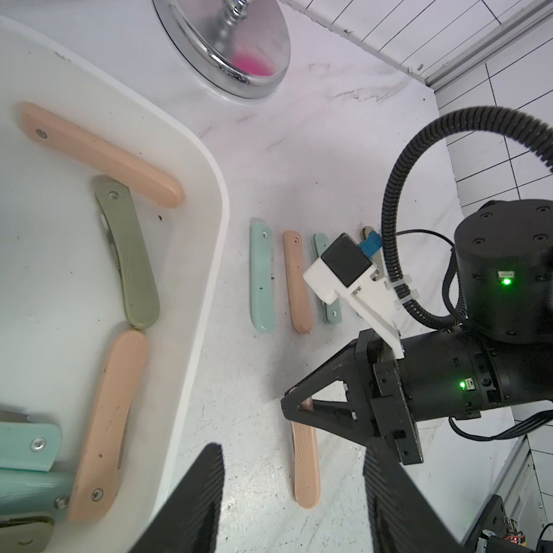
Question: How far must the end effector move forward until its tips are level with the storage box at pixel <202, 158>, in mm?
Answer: 152 mm.

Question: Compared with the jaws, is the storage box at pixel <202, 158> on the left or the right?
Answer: Left.

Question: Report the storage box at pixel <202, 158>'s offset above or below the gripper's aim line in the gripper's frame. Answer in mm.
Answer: Up by 61 mm.

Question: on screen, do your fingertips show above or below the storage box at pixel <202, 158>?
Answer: Below.

